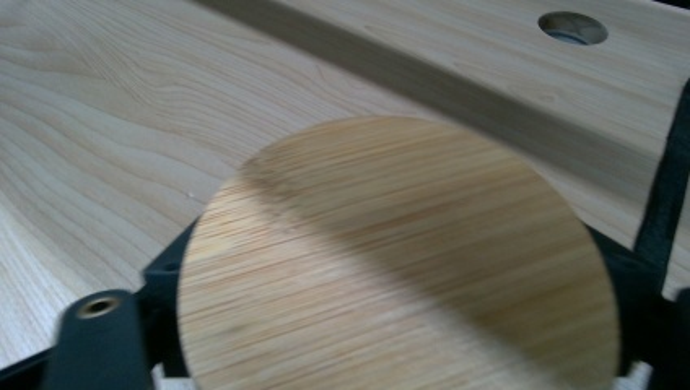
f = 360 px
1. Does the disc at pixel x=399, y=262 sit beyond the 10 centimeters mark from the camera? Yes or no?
no
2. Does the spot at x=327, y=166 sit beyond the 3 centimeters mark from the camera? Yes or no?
yes
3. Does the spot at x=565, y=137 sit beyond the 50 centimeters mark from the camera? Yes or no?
no
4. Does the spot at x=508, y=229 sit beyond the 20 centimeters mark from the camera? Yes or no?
no
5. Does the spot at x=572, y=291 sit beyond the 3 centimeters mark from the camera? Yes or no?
yes
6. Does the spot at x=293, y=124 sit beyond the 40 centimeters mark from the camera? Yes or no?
no
